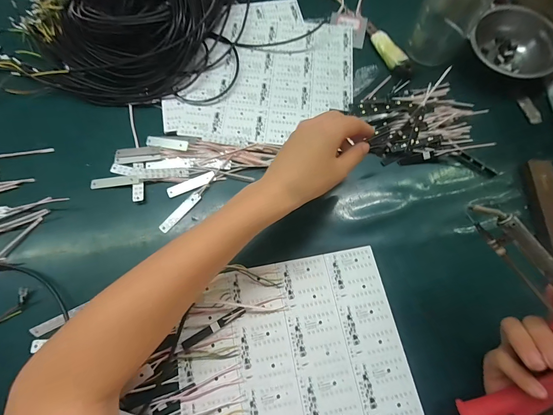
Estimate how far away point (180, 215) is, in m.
0.35
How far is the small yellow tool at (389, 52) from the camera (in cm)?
44.2
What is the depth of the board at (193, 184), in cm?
36.0
